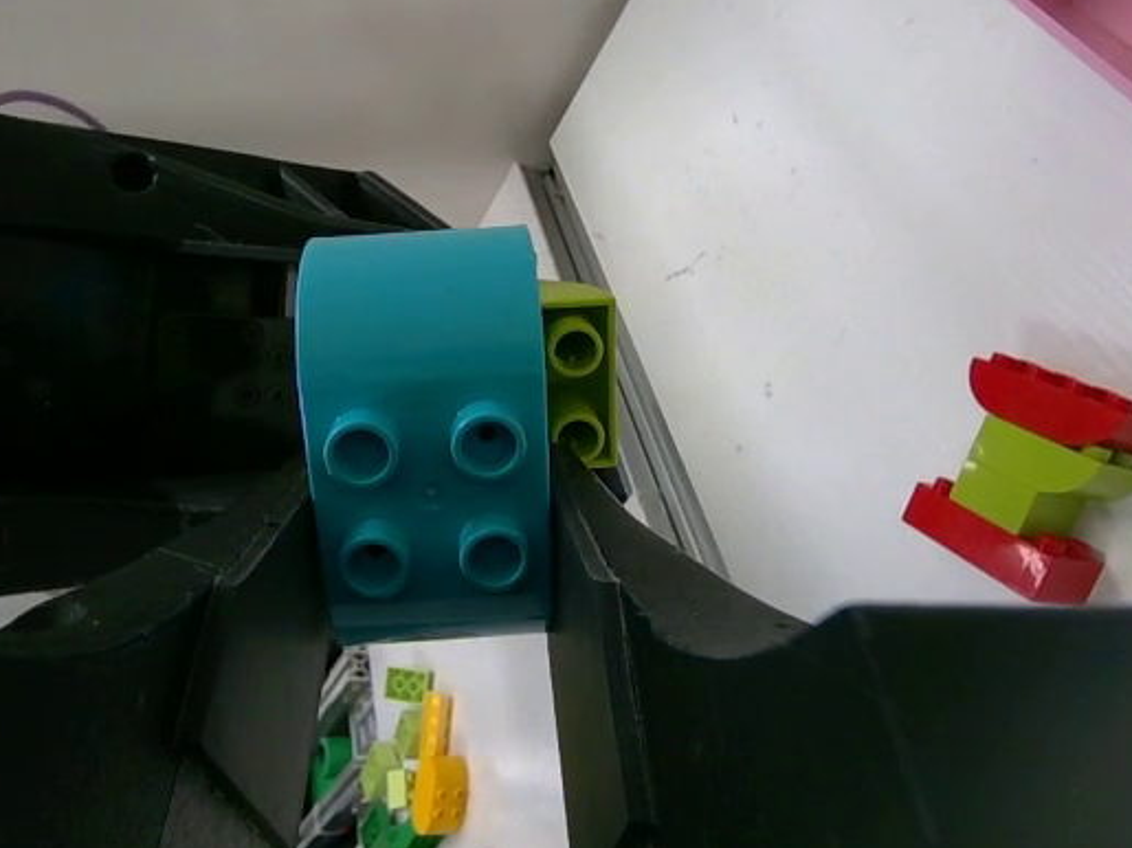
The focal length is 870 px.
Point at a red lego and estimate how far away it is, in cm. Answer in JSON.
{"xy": [1051, 570], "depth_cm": 31.4}
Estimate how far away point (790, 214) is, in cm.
51.0
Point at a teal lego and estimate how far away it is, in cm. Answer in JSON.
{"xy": [420, 341], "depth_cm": 10.9}
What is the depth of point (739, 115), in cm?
56.9
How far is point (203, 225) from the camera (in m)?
0.17
